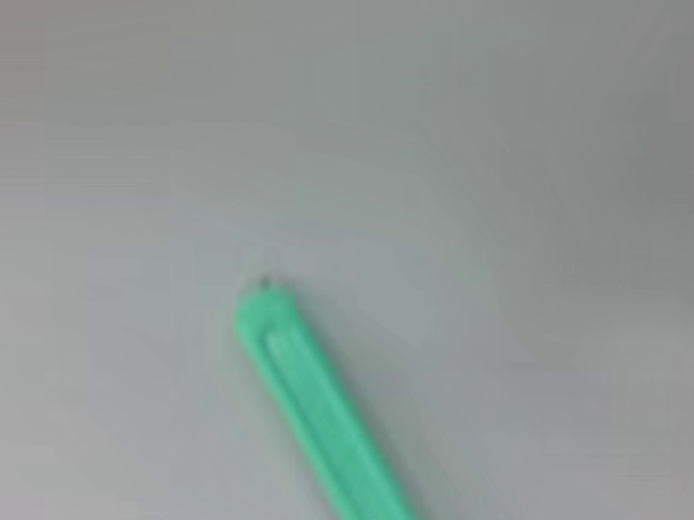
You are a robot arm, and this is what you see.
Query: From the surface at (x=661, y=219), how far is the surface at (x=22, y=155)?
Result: It's about 153 mm.
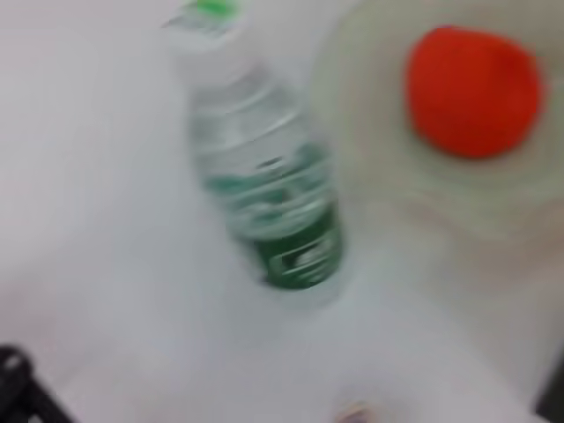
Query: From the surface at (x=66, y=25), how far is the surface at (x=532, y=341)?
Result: It's about 494 mm.
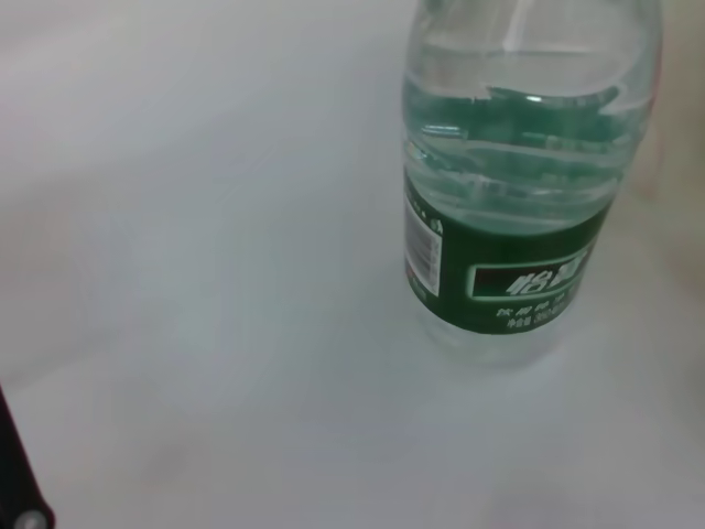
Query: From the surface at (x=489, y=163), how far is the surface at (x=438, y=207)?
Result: It's about 22 mm.
